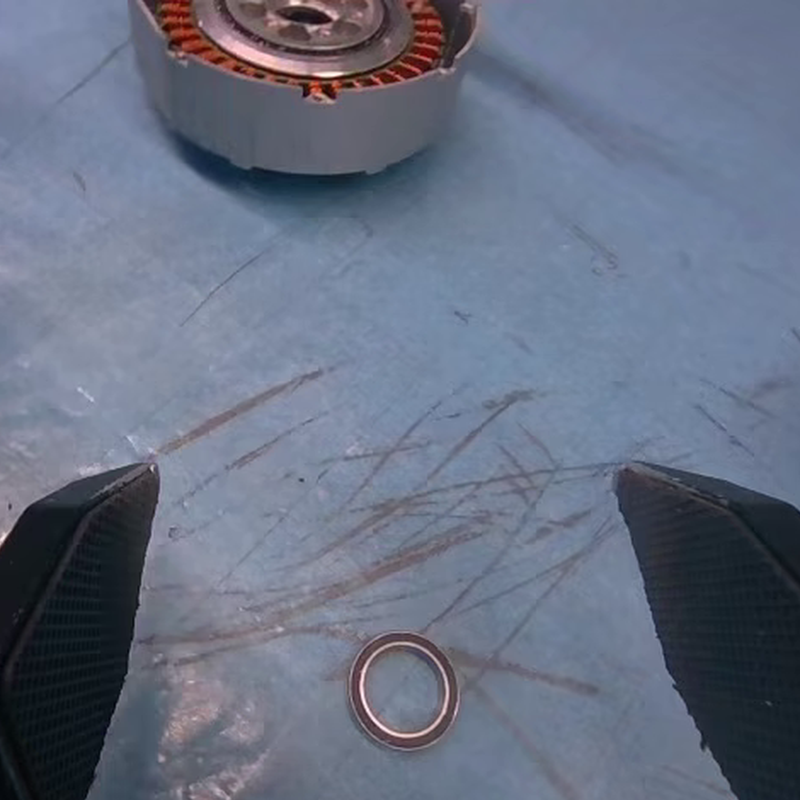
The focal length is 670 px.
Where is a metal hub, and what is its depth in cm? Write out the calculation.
Location: (302, 38)
Opposite edges: (211, 40), (411, 40)
Size in pixels = 411 − 211 = 200 px
Physical size ≈ 5.4 cm
Distance from the camera = focal length × physical size ÷ size in pixels = 670 × 5.4 ÷ 200 = 18.1 cm
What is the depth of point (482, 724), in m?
0.121
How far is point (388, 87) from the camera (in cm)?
16.2
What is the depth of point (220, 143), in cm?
17.1
